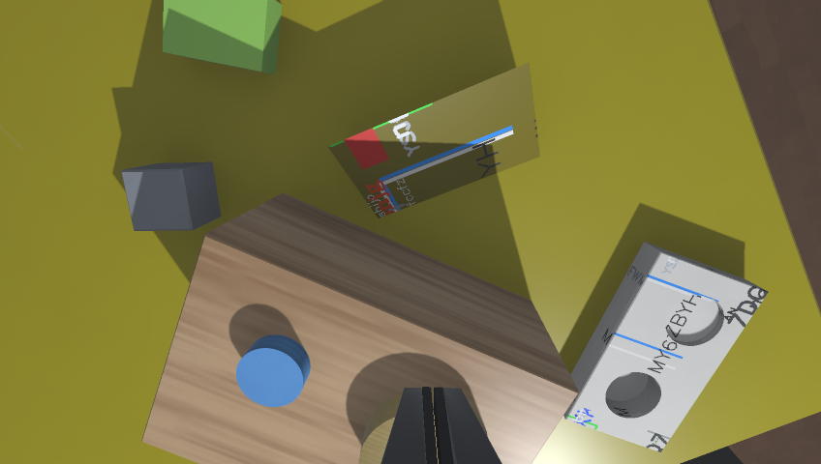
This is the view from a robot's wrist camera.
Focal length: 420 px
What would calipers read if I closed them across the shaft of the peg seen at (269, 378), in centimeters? 2.4
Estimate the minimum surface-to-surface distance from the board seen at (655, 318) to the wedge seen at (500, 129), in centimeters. 7.1
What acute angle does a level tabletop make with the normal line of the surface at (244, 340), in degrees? 90
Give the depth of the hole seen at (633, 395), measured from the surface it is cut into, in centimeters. 1.4
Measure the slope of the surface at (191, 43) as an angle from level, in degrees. 0
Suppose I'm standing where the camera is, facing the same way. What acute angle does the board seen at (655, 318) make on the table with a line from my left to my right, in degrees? 70
